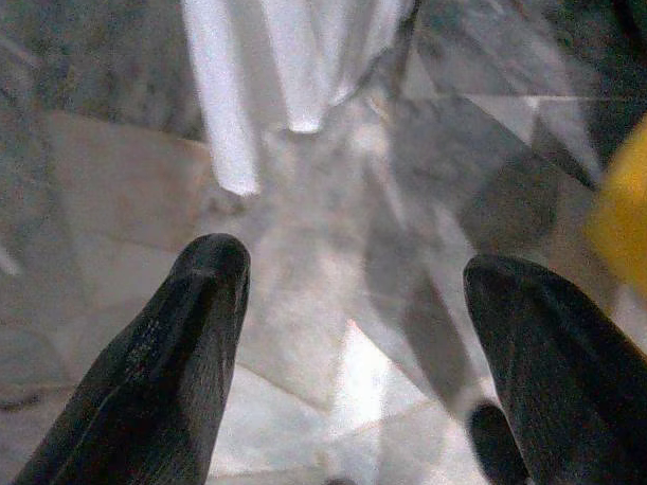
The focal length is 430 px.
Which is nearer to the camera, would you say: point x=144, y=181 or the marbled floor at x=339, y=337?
The marbled floor at x=339, y=337
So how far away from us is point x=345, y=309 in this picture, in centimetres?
67.4 cm
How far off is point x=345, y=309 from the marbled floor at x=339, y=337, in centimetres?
4.4 cm
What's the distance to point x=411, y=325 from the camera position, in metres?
0.664 m
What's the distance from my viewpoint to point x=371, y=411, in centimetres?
63.0 cm
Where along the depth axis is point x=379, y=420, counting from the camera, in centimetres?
62.6 cm
